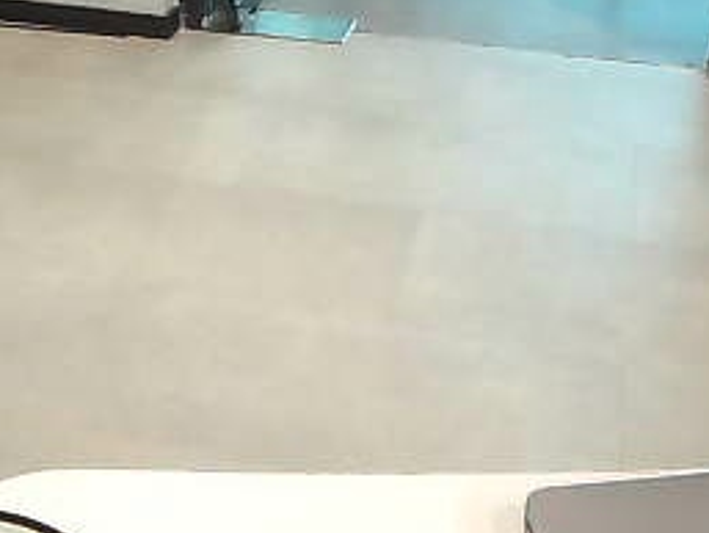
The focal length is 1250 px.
Question: How far into the scene is the surface at <641, 139>, counting from the camera?
[A] 4.4 feet
[B] 7.2 feet
[C] 2.7 feet
Answer: B

Question: Give me the depth of the surface at <332, 305>.
[A] 5.7 feet
[B] 3.0 feet
Answer: A

Question: How far from the surface at <641, 139> is the surface at <677, 75>?
[A] 1.0 feet
[B] 1.7 feet
Answer: A

Question: Estimate the real-world distance between the surface at <492, 26> and the surface at <346, 338>.
[A] 3.7 feet
[B] 2.0 feet
Answer: A

